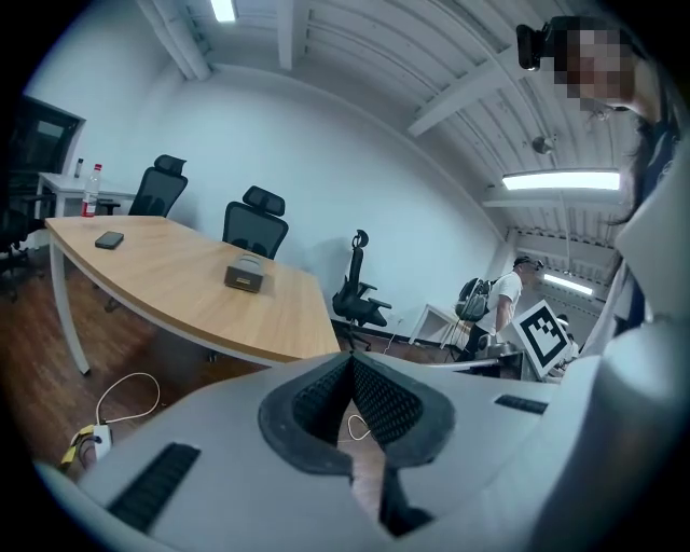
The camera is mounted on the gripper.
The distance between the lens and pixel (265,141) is one hundred forty centimetres.
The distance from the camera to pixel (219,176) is one hundred thirty-five centimetres.
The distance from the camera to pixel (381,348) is two hundred six centimetres.
